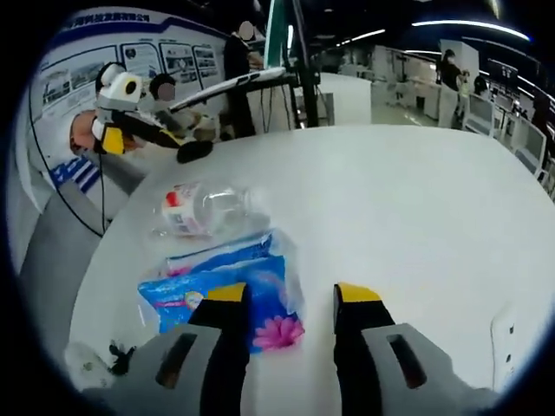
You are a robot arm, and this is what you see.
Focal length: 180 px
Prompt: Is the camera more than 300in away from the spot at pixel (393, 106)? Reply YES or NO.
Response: NO

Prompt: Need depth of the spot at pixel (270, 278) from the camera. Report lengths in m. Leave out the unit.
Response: 0.118

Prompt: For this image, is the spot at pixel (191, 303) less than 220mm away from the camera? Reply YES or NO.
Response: YES

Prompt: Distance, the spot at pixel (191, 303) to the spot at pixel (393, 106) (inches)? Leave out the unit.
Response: 175.5

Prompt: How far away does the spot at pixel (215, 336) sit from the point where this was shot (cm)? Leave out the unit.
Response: 5.5

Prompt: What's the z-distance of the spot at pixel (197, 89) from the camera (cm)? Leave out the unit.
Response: 249.3

